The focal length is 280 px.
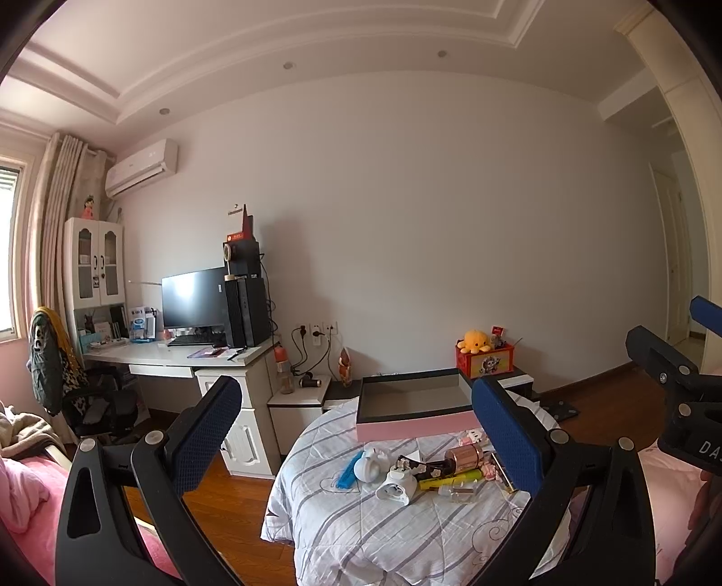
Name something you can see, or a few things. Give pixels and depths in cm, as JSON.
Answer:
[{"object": "striped white quilt", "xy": [362, 531], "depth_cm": 27.5}, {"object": "yellow tube", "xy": [452, 478], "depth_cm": 34.6}, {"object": "blue comb", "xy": [348, 471], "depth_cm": 40.8}, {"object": "white plug adapter", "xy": [396, 487], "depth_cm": 35.4}, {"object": "white desk", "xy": [179, 355], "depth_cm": 130.5}, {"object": "rose-gold cylinder", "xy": [464, 455], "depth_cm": 35.6}]

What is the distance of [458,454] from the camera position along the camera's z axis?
1.177ft

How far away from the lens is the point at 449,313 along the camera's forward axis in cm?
164.5

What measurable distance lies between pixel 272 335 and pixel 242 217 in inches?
28.05

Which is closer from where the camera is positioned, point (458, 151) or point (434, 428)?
point (434, 428)

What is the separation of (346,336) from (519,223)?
137.5 cm

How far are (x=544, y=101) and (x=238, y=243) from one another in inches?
104.71

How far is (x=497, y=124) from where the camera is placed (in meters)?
1.561

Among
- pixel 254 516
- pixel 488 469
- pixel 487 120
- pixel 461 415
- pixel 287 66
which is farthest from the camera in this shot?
pixel 487 120

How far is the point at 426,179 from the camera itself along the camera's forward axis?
1617mm

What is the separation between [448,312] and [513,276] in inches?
20.61

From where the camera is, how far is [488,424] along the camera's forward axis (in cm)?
9.3

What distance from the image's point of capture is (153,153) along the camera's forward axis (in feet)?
5.049

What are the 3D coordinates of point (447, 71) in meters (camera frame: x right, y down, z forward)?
(0.723, -1.747, 1.539)

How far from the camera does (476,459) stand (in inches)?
13.88

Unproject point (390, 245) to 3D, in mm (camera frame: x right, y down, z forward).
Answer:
(218, -306, 1646)

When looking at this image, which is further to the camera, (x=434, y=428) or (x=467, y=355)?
(x=467, y=355)

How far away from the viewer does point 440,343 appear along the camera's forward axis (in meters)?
1.657
